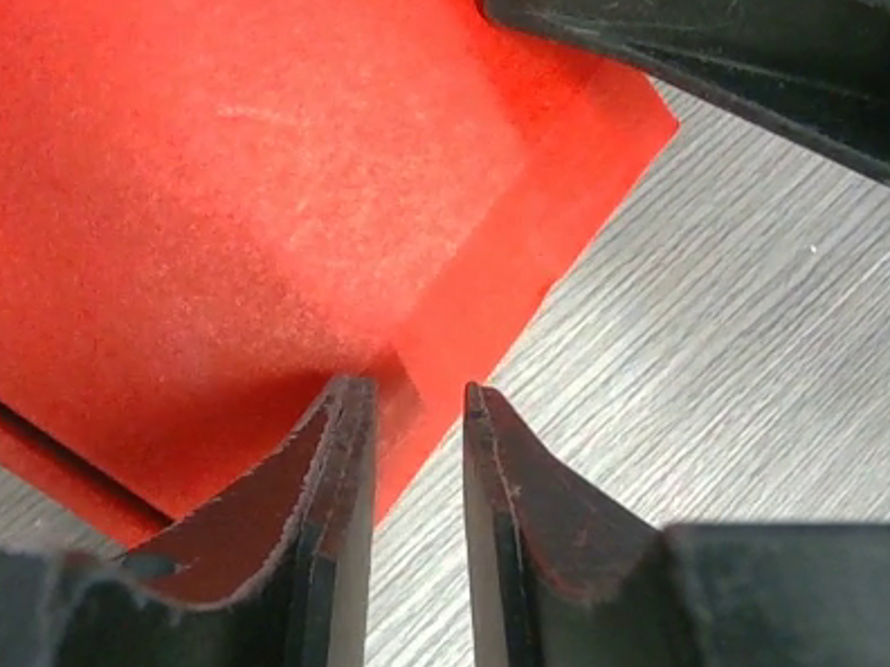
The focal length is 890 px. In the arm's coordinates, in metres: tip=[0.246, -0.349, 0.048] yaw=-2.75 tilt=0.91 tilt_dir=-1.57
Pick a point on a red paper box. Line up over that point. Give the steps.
Red paper box: pixel (232, 158)
Where the gripper would land: (393, 391)
Offset right in the picture: about -0.028 m
Offset up in the picture: about 0.040 m
Picture right, in the arm's axes = (cos(yaw), sin(yaw)) = (cos(-2.75), sin(-2.75)) = (-0.924, -0.382)
Picture up, in the arm's axes = (-sin(yaw), cos(yaw)) = (0.382, -0.924)
Move = offset right * picture right + offset up * picture up = -0.028 * (-0.924, -0.382) + 0.040 * (0.382, -0.924) = (0.041, -0.026) m
Goal = tip + move = (0.246, -0.349) + (0.041, -0.026) = (0.287, -0.375) m
Length of the move = sqrt(0.041^2 + (-0.026)^2) = 0.049 m
Lined up before moving (within 0.02 m)? 0.049 >= 0.02, so no
